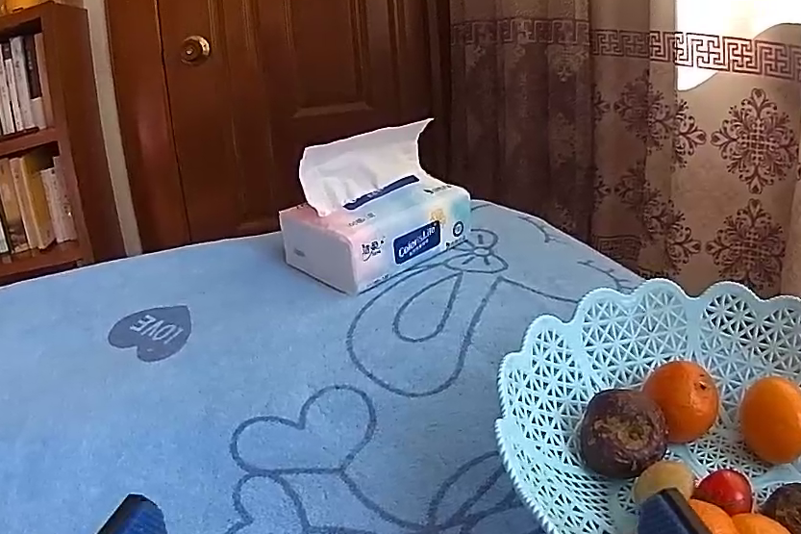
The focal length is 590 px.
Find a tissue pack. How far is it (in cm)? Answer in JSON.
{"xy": [372, 216], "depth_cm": 42.1}
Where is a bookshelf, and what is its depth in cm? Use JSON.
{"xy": [73, 129], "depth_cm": 103.3}
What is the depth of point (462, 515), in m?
0.242
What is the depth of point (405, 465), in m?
0.268
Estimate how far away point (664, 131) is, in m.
0.776
